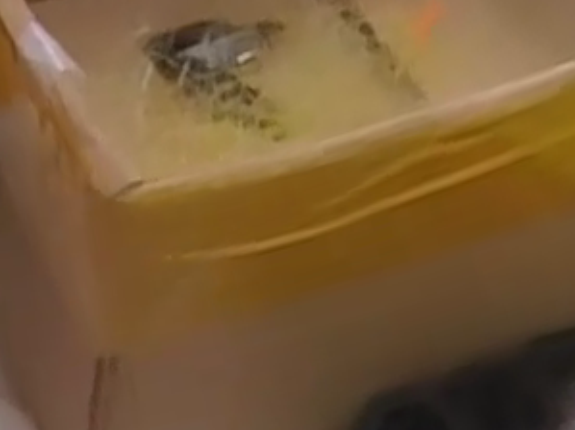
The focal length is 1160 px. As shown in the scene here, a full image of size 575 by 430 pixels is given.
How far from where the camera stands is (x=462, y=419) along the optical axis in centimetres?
31.5

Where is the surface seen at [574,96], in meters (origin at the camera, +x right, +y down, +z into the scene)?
(0.051, -0.021, 0.220)

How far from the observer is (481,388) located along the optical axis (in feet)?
1.030

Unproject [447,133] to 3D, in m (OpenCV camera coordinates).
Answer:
(0.027, -0.014, 0.207)

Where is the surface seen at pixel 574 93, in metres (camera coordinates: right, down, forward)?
(0.051, -0.022, 0.219)

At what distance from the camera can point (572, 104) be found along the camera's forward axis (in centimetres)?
22.2

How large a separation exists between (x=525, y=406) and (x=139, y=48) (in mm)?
171

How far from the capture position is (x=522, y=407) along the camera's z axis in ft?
1.046

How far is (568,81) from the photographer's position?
0.714 feet

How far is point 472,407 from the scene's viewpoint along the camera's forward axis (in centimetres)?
31.5

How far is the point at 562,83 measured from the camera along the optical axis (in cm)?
21.7

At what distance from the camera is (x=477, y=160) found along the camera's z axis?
21.9 cm

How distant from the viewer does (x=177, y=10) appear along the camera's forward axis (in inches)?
16.08
